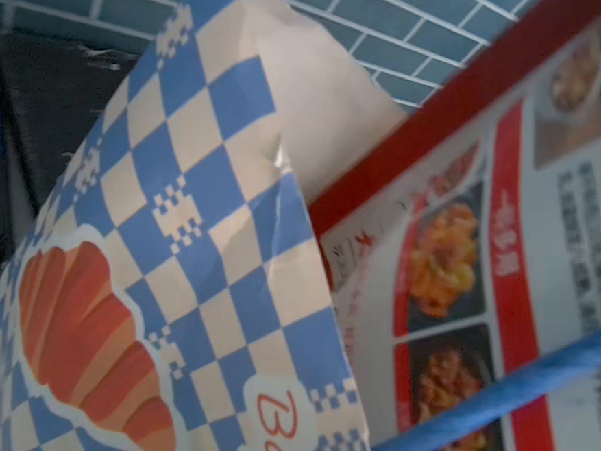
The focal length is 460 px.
How far back from point (160, 165) is point (7, 338) along the optical axis? In cm, please. Answer in JSON.
Answer: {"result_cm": 5.0}
Work out whether point (438, 25) or point (101, 220) is the more distant one. Answer in JSON.
Answer: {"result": "point (438, 25)"}
Point (278, 308) and point (70, 389): how much farther off is the second one? In cm, please. Answer in JSON.
Answer: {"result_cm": 4.3}
How far does the camera sit from point (345, 35)? In cm, please. Answer in JSON.
Answer: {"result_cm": 55.3}
If you measured straight from point (70, 389) to point (101, 220) with a ruler, what would you get? In cm, please. Answer in JSON.
Answer: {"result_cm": 4.9}
how far between point (7, 338) and point (438, 25)
In cm, please. Answer in JSON.
Answer: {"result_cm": 55.8}
